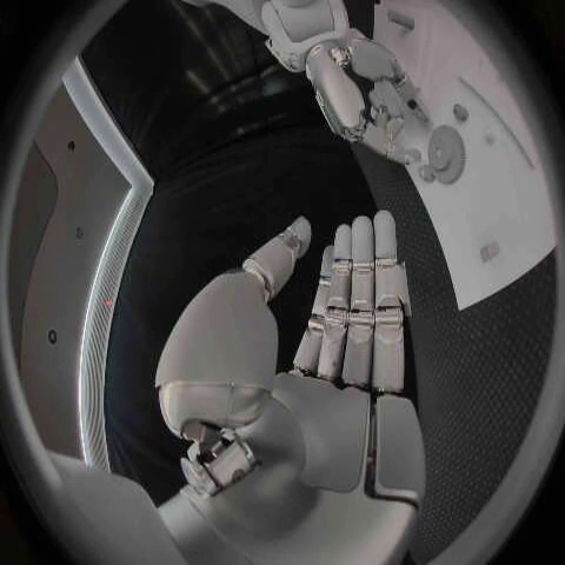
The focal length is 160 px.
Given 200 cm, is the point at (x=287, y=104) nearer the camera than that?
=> yes
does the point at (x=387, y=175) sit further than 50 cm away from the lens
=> no
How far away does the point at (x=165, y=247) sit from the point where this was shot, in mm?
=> 964 mm.
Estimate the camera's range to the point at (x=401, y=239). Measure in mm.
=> It's roughly 274 mm from the lens.
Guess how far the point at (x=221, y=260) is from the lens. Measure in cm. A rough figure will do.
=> Roughly 80 cm.
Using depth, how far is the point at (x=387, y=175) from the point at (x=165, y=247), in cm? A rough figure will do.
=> Best guess: 129 cm.
